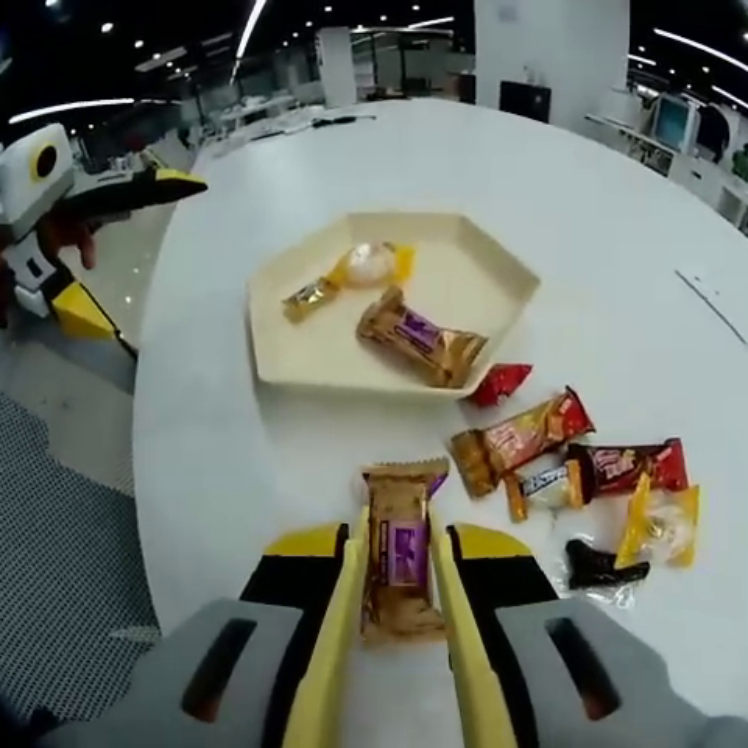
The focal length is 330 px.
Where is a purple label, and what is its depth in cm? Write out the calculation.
Position in the image: (415, 328)
Edge pixels: (403, 321), (435, 342)
Size in pixels = sqrt((435 - 403)^2 + (342 - 321)^2) = 38 px
Actual size ≈ 2.4 cm
Distance from the camera = focal length * actual size / size in pixels = 330 * 2.4 / 38 = 20.8 cm
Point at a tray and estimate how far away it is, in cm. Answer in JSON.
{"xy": [466, 284], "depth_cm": 25.2}
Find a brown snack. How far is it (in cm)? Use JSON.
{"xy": [398, 611], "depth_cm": 10.7}
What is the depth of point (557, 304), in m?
0.245
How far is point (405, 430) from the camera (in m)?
0.189
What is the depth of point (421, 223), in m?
0.281
